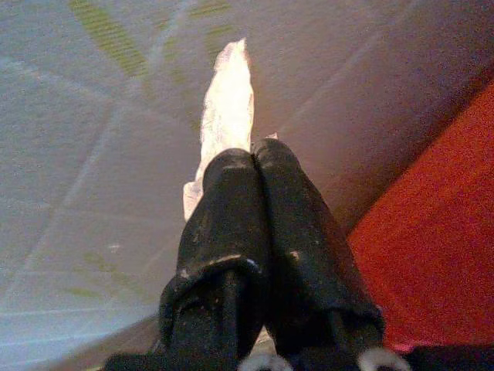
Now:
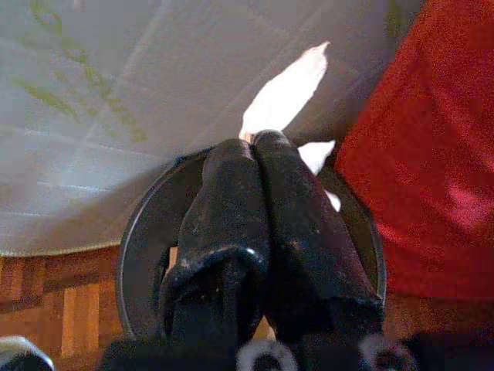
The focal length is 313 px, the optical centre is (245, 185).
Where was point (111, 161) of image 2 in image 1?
[119, 313]
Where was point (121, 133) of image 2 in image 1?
[132, 297]
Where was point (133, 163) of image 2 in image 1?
[136, 311]
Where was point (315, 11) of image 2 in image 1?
hidden
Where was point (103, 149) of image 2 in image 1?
[115, 308]
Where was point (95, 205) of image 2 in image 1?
[96, 339]
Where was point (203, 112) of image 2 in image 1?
hidden
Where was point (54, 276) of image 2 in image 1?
out of view
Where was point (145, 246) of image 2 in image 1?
out of view
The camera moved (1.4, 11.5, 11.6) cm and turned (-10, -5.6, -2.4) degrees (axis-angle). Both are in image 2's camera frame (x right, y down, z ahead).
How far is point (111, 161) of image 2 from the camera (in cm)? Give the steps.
Match in image 1: (119, 313)
Lens distortion: small
With the camera's turn undone = (119, 313) rotated by (10, 5.6, 2.4) degrees = (155, 246)
Shift in y = 246 − 161 = 85 px
Pixels from centre = 246 − 185 = 61 px
Depth = (focal length × move down − pixels from centre × move ahead) ÷ shift = (313 × 11.5 − 61 × 11.6) ÷ 85 = (3599.5 − 707.6) ÷ 85 = 2891.9 ÷ 85 = 34.0 cm
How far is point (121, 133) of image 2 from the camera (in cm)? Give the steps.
Match in image 1: (132, 297)
Lens distortion: small
With the camera's turn undone = (132, 297) rotated by (10, 5.6, 2.4) degrees = (166, 232)
Shift in y = 232 − 133 = 99 px
Pixels from centre = 232 − 185 = 47 px
Depth = (focal length × move down − pixels from centre × move ahead) ÷ shift = (313 × 11.5 − 47 × 11.6) ÷ 99 = (3599.5 − 545.2) ÷ 99 = 3054.3 ÷ 99 = 30.9 cm
